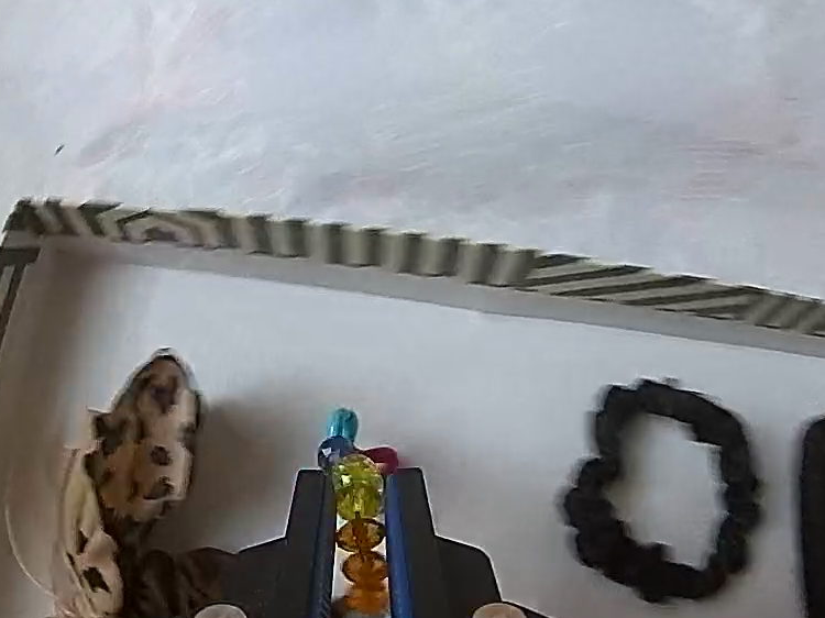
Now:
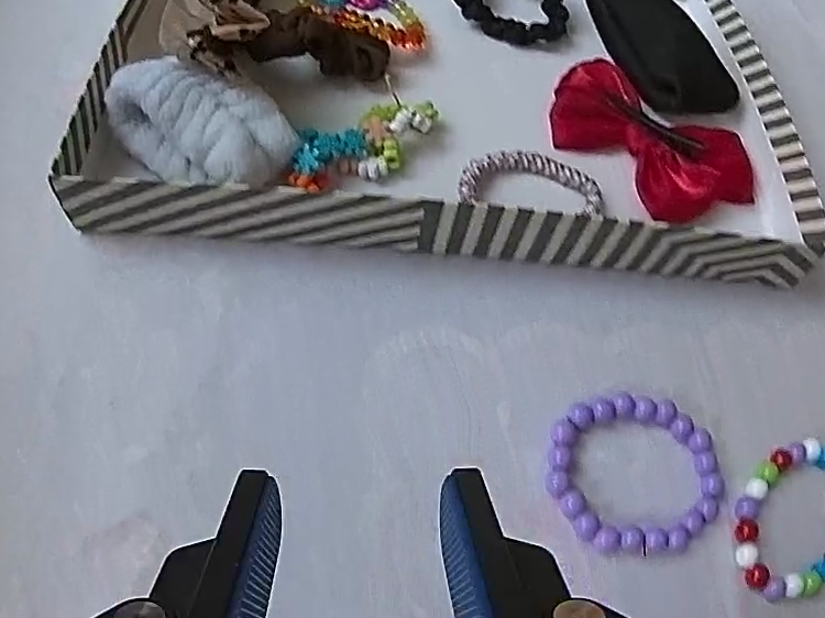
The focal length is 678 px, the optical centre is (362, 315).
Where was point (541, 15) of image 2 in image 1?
[710, 485]
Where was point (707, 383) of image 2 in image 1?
out of view
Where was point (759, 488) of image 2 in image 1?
out of view
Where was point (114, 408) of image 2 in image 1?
out of view
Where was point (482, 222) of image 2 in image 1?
out of view
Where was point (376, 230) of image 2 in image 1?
out of view
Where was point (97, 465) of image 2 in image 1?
out of view
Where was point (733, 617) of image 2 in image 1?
out of view
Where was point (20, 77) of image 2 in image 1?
out of view
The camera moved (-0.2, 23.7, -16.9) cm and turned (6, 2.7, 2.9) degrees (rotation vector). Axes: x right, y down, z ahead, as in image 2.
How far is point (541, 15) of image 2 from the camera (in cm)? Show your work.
In image 1: (710, 485)
Lens distortion: too large to triangulate
Depth by eye ~ 35.1 cm
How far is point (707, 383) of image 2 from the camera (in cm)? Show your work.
In image 1: out of view, so can't triangulate
Depth by eye ~ 24.7 cm
